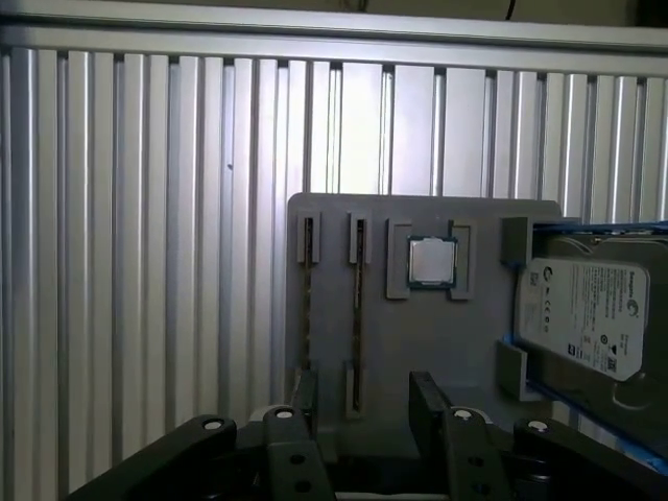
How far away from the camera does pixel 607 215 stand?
0.319m

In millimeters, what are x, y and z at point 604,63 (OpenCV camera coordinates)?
(207, -147, 313)

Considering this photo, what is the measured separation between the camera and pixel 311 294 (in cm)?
30.2

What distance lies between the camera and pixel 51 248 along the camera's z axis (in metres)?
0.302

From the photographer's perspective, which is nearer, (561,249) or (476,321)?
(561,249)

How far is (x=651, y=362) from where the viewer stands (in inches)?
7.38

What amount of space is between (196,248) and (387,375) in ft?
0.560

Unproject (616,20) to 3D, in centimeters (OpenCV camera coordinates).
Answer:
(21.7, -18.1, 31.5)

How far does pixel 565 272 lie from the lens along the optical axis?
0.248 m

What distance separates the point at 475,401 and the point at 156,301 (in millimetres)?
251

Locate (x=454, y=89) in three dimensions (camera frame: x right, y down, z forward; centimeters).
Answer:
(9.0, -12.5, 30.9)

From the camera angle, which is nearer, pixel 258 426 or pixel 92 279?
pixel 258 426

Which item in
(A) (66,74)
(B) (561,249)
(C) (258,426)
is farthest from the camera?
(A) (66,74)

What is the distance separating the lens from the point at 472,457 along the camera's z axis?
0.088 metres

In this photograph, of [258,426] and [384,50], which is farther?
[384,50]

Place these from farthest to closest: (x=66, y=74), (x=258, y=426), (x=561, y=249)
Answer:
(x=66, y=74)
(x=561, y=249)
(x=258, y=426)

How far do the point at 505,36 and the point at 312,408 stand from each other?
1.019ft

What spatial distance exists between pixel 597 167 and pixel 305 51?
0.790ft

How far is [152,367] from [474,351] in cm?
24.3

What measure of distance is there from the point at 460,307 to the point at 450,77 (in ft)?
0.567

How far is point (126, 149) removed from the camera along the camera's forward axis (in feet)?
0.989

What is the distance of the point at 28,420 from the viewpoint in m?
0.307

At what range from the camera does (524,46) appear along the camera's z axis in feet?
1.024
